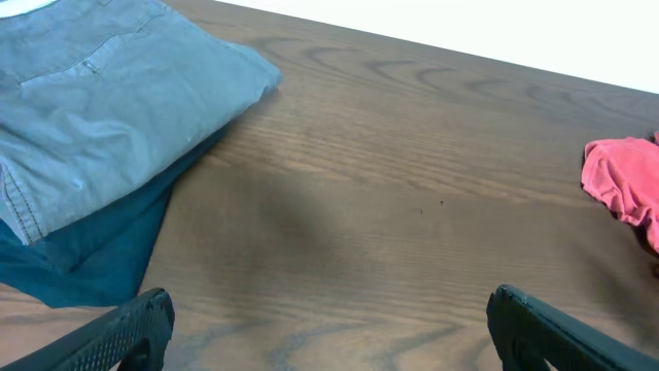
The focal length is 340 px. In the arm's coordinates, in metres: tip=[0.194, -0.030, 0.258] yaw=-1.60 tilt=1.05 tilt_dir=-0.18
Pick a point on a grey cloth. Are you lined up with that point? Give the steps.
Grey cloth: at (125, 83)
Where the gripper would land, going straight down: (261, 370)
Offset right in the picture ≈ -0.161 m
Offset up in the picture ≈ 0.225 m
Picture right, in the arm's axes = (cos(yaw), sin(yaw)) = (cos(-1.60), sin(-1.60)) = (-0.029, -1.000)
Picture up, in the arm's axes = (-sin(yaw), cos(yaw)) = (1.000, -0.029)
Move = offset right * picture right + offset up * picture up = -0.161 * (-0.029, -1.000) + 0.225 * (1.000, -0.029) = (0.230, 0.154) m
Goal = tip + move = (0.194, -0.030) + (0.230, 0.154) = (0.424, 0.124) m
Length of the move = sqrt(0.230^2 + 0.154^2) = 0.277 m
Lined up (within 0.02 m)? 0.277 >= 0.02, so no
